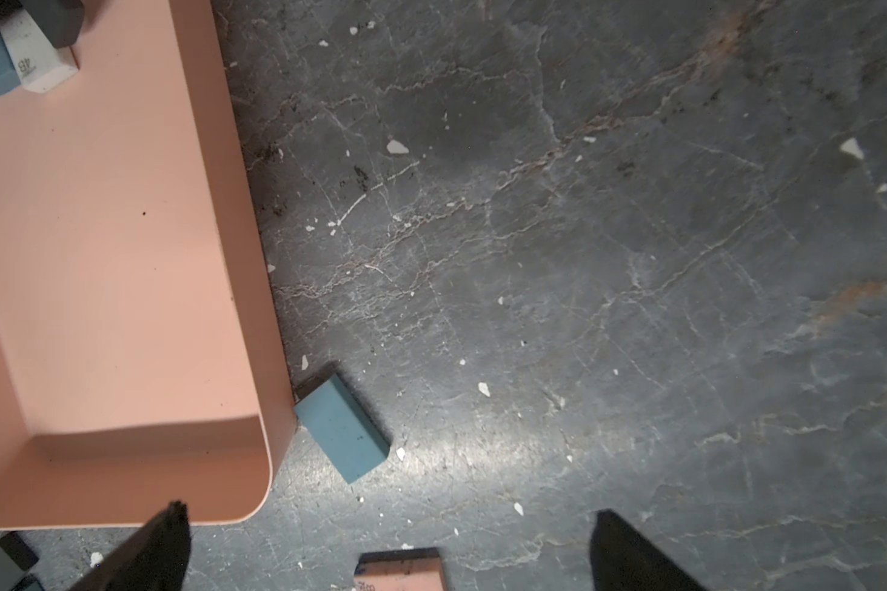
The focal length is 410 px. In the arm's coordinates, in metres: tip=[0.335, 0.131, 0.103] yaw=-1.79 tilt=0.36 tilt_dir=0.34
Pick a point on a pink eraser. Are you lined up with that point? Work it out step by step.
Pink eraser: at (404, 587)
Where the gripper would land: (440, 379)
Offset right in the image ≈ -0.015 m
Offset up in the image ≈ -0.099 m
Image right, in the arm's axes = (cos(yaw), sin(yaw)) = (cos(-1.79), sin(-1.79)) = (-0.217, -0.976)
Image up, in the arm's axes = (-sin(yaw), cos(yaw)) = (0.976, -0.217)
Move = offset right · image right + offset up · image up = -0.015 · (-0.217, -0.976) + (-0.099) · (0.976, -0.217) = (-0.093, 0.036) m
New position = tip + move = (0.335, 0.131) + (-0.093, 0.036) = (0.242, 0.167) m
Length of the move = √((-0.093)² + 0.036²) = 0.100 m
Lined up (within 0.02 m)? 0.100 ≥ 0.02, so no
